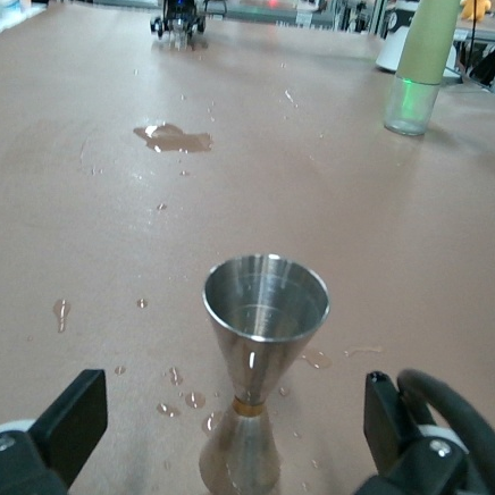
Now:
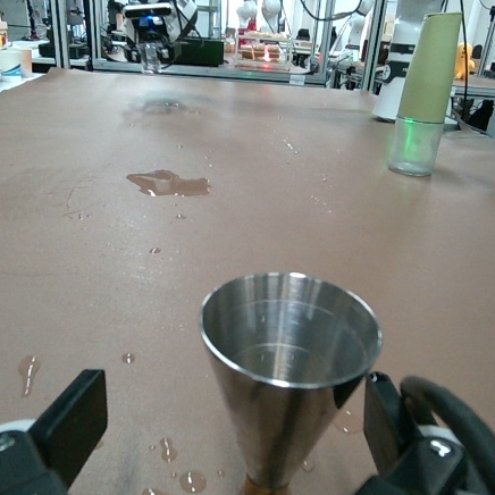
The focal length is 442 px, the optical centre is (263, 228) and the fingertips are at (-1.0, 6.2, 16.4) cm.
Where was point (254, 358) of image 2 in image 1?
[242, 315]
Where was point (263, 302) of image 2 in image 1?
[249, 276]
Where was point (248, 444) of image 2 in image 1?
[236, 375]
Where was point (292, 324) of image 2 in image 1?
[269, 291]
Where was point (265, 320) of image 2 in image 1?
[250, 288]
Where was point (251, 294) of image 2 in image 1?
[239, 270]
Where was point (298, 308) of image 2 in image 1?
[274, 280]
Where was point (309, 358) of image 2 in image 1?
[281, 316]
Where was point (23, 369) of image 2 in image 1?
[57, 310]
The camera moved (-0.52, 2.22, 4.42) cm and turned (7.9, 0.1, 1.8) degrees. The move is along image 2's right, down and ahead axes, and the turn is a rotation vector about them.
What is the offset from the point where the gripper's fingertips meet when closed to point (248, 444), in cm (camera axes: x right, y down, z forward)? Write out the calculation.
Match in image 1: (236, 375)
Lens distortion: small
Without the rotation = (236, 375) rotated by (-7.9, -0.1, -1.8) degrees = (240, 447)
Shift in x = 240 − 248 = -8 px, too small to triangulate
Depth by eye ≈ 15.2 cm
Right of the camera = (x − centre x) × depth ÷ focal length = (248 − 263) × 15.2 ÷ 442 = -0.5 cm
Down from the camera = (y − centre y) × depth ÷ focal length = (444 − 228) × 15.2 ÷ 442 = 7.4 cm
Offset = (right, down, depth) − fingertips = (-0.5, 7.4, 15.2) − (-1.0, 6.2, 16.4) = (0.5, 1.2, -1.2) cm
If I closed now, would that point be between the fingertips? maybe
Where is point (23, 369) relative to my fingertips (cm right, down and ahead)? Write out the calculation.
Match in image 1: (57, 310)
Lens distortion: small
Without the rotation = (57, 310) rotated by (-7.9, -0.1, -1.8) degrees = (52, 382)
Shift in x = 52 − 23 = 29 px
Pixels from centre = 52 − 263 = -211 px
Depth = (focal length × move right − pixels from centre × move ahead) ÷ shift = (442 × (-0.52) − (-211) × 4.42) ÷ 29 = (-229.84 − (-932.62)) ÷ 29 = 702.78 ÷ 29 = 24.2 cm
Right of the camera ≈ -13.3 cm
Down from the camera ≈ 7.8 cm
Offset = (right, down, depth) − fingertips = (-13.3, 7.8, 24.2) − (-1.0, 6.2, 16.4) = (-12.3, 1.6, 7.8) cm
If I closed now, would that point be between the fingertips? no
